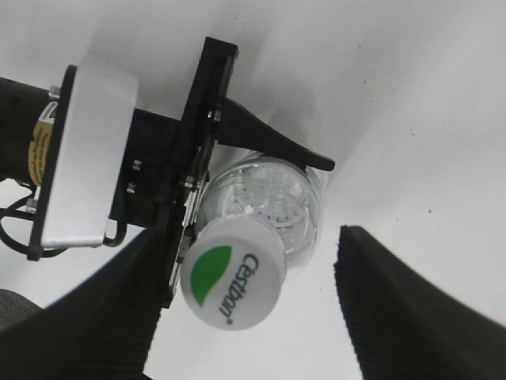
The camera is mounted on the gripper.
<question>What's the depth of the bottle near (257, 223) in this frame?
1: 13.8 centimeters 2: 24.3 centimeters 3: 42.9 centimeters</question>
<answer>1</answer>
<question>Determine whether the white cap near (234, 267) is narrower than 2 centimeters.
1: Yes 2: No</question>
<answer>2</answer>
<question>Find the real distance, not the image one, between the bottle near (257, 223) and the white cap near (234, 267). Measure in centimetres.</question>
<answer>1.9 centimeters.</answer>
